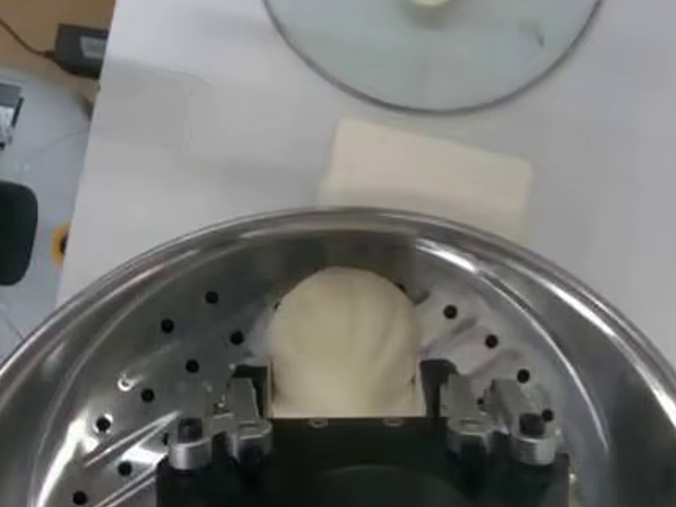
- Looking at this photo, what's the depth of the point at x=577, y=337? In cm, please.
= 21.2
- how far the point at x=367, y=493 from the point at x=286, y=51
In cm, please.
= 34.2
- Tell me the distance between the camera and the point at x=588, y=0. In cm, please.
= 40.0
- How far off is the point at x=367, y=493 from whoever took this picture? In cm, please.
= 13.1
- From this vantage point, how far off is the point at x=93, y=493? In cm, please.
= 23.3
